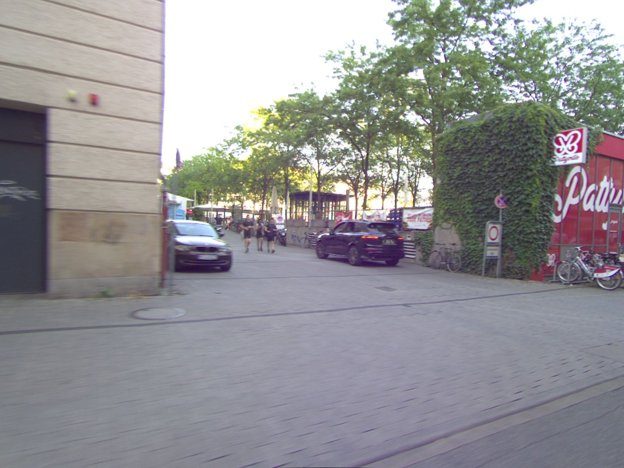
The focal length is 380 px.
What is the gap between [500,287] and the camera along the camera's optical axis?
10117mm

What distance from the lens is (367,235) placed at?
13.9m

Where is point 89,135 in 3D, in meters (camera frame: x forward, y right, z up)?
(6.80, -3.83, 1.62)

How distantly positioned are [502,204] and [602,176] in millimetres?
5148

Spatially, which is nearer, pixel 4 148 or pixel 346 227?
pixel 4 148

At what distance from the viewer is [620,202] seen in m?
14.7

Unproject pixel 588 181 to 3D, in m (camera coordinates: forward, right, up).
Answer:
(13.47, 9.99, 1.83)

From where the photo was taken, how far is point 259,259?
15.0 m

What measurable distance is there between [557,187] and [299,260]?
941 cm

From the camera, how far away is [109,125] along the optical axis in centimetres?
695

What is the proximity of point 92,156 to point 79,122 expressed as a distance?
571 millimetres

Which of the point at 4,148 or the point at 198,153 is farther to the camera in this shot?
the point at 198,153

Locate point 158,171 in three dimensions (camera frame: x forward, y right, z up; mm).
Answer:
(8029, -3124, 1221)

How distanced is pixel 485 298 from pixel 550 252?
18.5 ft

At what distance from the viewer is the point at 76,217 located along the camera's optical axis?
673 centimetres

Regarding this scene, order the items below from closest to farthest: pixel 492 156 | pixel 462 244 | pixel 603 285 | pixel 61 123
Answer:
pixel 61 123 → pixel 603 285 → pixel 492 156 → pixel 462 244

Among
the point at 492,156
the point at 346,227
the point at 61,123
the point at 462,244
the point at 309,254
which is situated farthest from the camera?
the point at 309,254

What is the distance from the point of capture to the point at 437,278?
11.6 m

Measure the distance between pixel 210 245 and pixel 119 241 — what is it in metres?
3.83

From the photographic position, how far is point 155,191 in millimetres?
7511

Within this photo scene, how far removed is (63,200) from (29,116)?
163 cm

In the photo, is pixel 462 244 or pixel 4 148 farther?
pixel 462 244

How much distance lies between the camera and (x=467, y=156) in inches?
530
